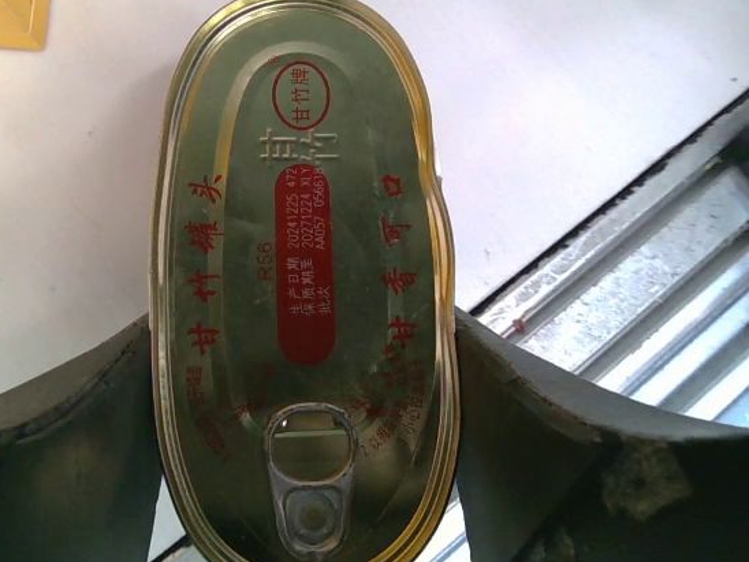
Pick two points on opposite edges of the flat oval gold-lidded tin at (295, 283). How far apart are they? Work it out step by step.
True span: about 7.1 cm
Edge pixels: (152, 289), (453, 278)
Span in pixels = sqrt((453 - 152)^2 + (289 - 278)^2) = 301 px
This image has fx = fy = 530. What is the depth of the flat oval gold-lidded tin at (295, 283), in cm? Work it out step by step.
Distance from the camera = focal length * true span / span in pixels = 530 * 7.1 / 301 = 12.5 cm
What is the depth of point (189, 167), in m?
0.130
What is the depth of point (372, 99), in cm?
13.7
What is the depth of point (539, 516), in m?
0.081
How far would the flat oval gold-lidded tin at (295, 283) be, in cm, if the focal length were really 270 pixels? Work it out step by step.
Distance from the camera = focal length * true span / span in pixels = 270 * 7.1 / 301 = 6.4 cm
